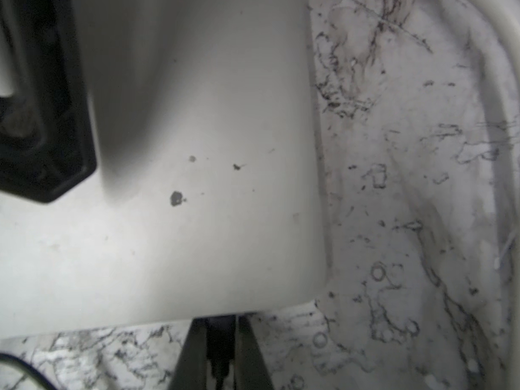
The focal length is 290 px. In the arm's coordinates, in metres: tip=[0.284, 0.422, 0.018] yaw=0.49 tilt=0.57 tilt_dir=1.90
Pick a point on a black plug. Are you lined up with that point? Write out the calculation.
Black plug: at (220, 344)
Going straight down, the gripper lands at: (224, 338)
Offset right in the image ~ -0.001 m
Offset up in the image ~ 0.000 m
Image right, in the arm's axes = (cos(yaw), sin(yaw)) = (cos(0.49), sin(0.49)) = (0.882, 0.471)
Image up, in the arm's axes = (-sin(yaw), cos(yaw)) = (-0.471, 0.882)
Move = offset right * image right + offset up * image up = -0.001 * (0.882, 0.471) + 0.000 * (-0.471, 0.882) = (-0.001, 0.000) m
New position = tip + move = (0.284, 0.422) + (-0.001, 0.000) = (0.283, 0.422) m
Length of the move = sqrt((-0.001)**2 + 0.000**2) = 0.001 m
Lined up (within 0.02 m)? 0.001 < 0.02, so yes
